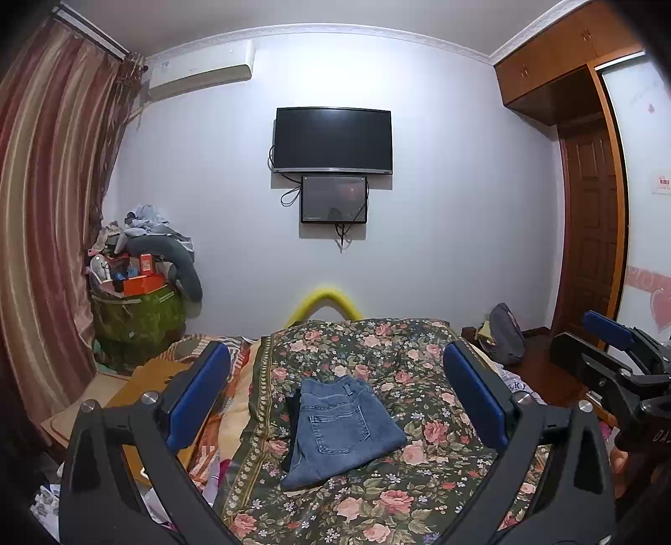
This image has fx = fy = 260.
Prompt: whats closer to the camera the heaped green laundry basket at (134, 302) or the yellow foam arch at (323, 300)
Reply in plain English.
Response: When the heaped green laundry basket at (134, 302) and the yellow foam arch at (323, 300) are compared by distance to the camera, the closer is the heaped green laundry basket.

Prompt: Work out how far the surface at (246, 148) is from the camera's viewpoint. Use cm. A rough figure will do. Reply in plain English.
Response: From where the picture was taken, the surface at (246, 148) is about 146 centimeters away.

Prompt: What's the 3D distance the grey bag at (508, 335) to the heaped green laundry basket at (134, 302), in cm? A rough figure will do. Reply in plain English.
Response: The grey bag at (508, 335) and the heaped green laundry basket at (134, 302) are 246 centimeters apart.

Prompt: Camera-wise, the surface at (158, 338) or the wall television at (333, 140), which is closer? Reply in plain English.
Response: Weighing the surface at (158, 338) against the wall television at (333, 140) for camera distance, the nearer is the surface at (158, 338).

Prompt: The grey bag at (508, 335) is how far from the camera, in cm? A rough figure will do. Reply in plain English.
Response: The estimated depth of the grey bag at (508, 335) from the camera is 156 centimeters.

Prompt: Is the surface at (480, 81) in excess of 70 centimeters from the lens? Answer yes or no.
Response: yes

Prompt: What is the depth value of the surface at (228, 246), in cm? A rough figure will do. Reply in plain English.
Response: From the viewpoint of this photo, the surface at (228, 246) is 156 centimeters away.

